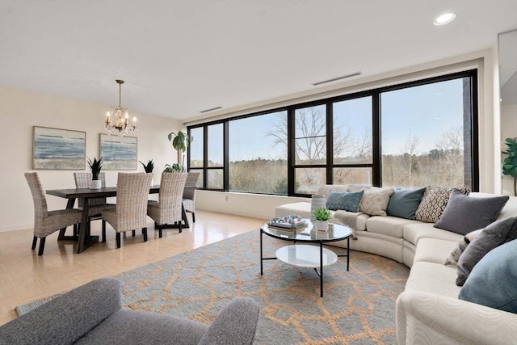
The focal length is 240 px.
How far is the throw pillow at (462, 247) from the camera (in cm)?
154.5
